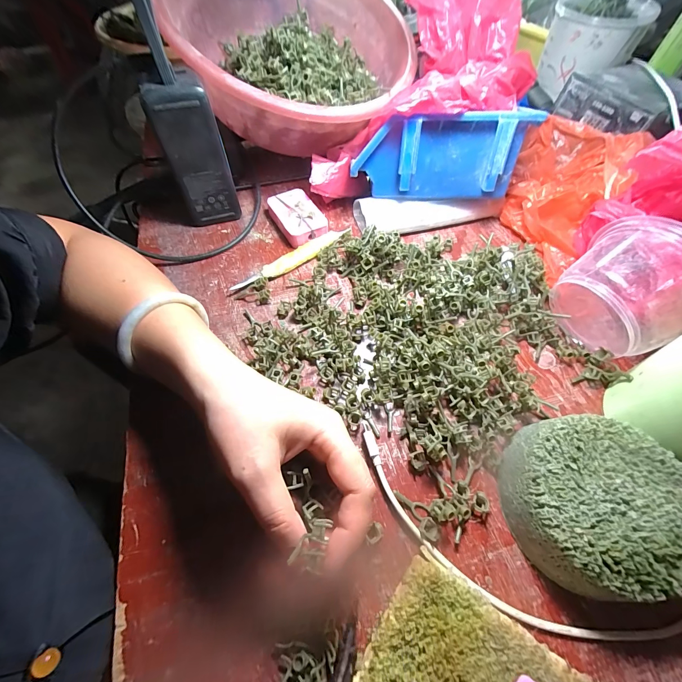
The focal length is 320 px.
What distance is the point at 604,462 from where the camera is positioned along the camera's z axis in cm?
20.0

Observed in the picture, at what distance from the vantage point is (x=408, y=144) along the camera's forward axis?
308 mm

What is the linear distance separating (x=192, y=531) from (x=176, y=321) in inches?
5.71

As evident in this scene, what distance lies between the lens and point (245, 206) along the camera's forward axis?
382 millimetres

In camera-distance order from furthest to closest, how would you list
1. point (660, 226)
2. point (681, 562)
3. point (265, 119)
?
point (265, 119) → point (660, 226) → point (681, 562)

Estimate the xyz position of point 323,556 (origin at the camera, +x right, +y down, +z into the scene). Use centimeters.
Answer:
(-0.9, 11.4, 16.7)

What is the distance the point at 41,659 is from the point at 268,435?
0.478 ft

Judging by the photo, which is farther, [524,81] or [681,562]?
[524,81]

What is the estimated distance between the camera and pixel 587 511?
187 millimetres

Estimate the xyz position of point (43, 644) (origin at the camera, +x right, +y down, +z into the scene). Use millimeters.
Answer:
(-147, 149, 155)

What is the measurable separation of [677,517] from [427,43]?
17.07 inches

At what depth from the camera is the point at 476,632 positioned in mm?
160

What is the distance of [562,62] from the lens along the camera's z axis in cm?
43.2

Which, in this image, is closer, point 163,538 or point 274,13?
point 163,538

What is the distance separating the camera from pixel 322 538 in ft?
0.56

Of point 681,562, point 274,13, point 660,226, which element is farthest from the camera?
point 274,13

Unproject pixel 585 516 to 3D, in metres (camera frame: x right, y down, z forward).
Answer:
(0.144, 0.104, 0.186)

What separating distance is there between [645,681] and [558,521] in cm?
10.0

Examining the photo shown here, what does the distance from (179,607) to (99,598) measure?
4.6 cm

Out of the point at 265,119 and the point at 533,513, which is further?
the point at 265,119

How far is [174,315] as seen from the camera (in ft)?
0.74

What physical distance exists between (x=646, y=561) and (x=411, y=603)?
0.13 m

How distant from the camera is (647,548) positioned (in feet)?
0.58
